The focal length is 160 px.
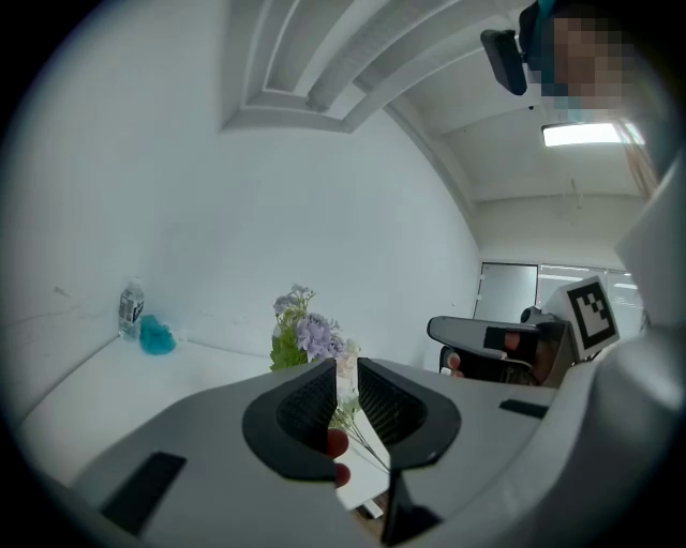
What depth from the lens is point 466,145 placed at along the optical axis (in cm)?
149.1

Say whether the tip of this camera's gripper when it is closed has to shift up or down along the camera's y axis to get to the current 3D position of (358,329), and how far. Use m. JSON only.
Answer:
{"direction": "down", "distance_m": 0.240}

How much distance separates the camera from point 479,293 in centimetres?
216.0

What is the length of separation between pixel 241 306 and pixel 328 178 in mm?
696

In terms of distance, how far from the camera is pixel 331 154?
0.71 metres

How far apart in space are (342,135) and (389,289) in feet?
3.14

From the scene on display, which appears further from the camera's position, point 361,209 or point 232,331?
point 361,209

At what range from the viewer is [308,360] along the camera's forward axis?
8.64 inches

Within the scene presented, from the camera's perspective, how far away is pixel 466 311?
6.413 ft

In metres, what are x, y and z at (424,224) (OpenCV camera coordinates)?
(0.623, -0.421, 1.185)

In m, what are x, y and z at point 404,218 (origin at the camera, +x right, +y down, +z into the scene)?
(0.395, -0.398, 1.038)

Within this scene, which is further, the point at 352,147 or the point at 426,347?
the point at 426,347

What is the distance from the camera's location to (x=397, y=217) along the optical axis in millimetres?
995

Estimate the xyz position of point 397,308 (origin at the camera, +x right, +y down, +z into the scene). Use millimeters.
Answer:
(338, 216, 1050)

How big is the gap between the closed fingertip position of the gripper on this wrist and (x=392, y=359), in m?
1.16

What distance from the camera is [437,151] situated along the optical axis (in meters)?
1.59

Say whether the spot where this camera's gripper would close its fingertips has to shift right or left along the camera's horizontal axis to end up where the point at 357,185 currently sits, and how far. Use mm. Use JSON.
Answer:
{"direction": "right", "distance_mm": 50}

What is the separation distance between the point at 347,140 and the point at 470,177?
2.49m

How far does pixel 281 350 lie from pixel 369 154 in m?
1.08

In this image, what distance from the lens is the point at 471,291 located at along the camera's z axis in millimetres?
1992

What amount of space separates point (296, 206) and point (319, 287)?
14.86 inches

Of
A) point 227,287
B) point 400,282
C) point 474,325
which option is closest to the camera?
point 474,325

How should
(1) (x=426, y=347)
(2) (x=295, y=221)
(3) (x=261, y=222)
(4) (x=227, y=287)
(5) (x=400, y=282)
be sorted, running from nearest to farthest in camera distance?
(4) (x=227, y=287) < (3) (x=261, y=222) < (2) (x=295, y=221) < (5) (x=400, y=282) < (1) (x=426, y=347)

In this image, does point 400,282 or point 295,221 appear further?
point 400,282

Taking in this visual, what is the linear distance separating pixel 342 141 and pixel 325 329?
960 millimetres

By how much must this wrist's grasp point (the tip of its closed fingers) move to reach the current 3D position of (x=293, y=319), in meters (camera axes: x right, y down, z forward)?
(-0.090, 0.013, 0.127)

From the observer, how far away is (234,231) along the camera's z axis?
52.4 centimetres
